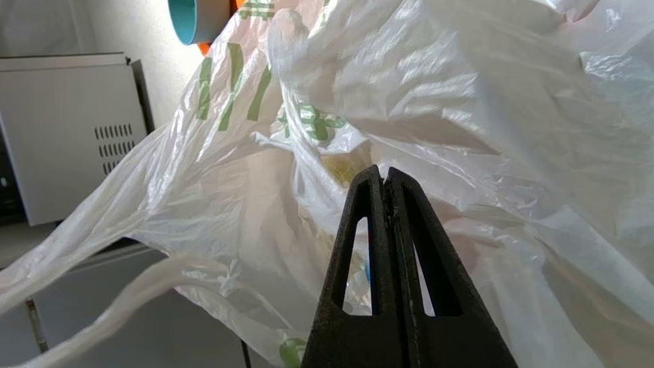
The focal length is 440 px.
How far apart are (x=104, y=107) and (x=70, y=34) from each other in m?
0.403

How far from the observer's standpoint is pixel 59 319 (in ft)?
2.626

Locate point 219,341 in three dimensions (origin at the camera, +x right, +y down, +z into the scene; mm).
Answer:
(-234, 346, 975)

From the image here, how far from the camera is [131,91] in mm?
970

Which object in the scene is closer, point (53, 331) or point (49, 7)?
point (53, 331)

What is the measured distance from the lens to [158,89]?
2.961ft

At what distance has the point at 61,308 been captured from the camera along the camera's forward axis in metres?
0.801

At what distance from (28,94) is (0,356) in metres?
0.470

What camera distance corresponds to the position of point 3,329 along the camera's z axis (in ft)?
2.456

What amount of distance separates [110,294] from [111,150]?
0.311m

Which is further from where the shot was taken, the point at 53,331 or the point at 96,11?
the point at 96,11

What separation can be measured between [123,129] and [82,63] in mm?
148

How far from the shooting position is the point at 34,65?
2.822ft

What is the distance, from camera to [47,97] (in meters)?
0.879

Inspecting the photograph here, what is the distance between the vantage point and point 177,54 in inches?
30.59

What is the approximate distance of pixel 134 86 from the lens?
0.971 meters

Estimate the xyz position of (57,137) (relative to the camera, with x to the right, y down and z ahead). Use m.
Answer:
(-0.532, -0.093, 0.899)

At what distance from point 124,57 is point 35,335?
0.565 metres

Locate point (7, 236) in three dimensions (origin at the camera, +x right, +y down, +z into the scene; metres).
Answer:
(-0.696, 0.114, 0.990)

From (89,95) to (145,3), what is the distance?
22.5 cm
